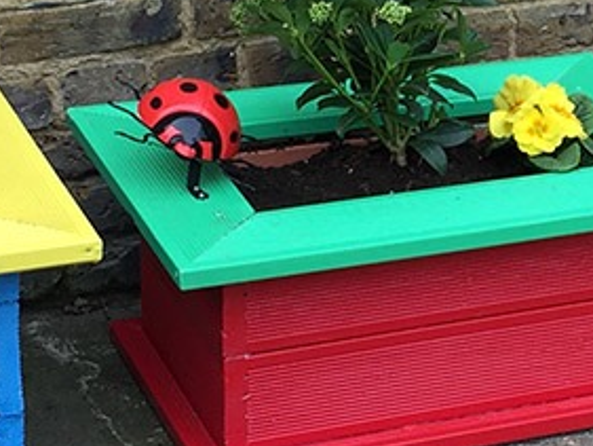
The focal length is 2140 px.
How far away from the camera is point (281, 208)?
13.6 ft

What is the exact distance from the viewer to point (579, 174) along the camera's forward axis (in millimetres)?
4200

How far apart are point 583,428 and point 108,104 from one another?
1.21 m

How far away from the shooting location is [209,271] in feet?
12.5

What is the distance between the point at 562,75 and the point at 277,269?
1142mm

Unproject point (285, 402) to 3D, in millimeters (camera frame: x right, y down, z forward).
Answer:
(-20, 337, 4034)

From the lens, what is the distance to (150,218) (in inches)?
158

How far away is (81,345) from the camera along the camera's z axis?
4.66 metres

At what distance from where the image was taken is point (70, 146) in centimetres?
472

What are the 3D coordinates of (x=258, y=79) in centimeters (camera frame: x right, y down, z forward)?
(-8, -32, 478)

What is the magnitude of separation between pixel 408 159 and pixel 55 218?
2.98ft

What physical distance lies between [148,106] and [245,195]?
0.94 ft

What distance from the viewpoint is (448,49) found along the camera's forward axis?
4699 mm

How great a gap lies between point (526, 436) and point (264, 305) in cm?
64

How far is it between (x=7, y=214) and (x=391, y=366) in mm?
810

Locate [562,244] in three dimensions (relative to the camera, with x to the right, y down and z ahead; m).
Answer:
(0.51, 0.04, 4.09)

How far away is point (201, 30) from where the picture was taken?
15.4ft

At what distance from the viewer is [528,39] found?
494 centimetres
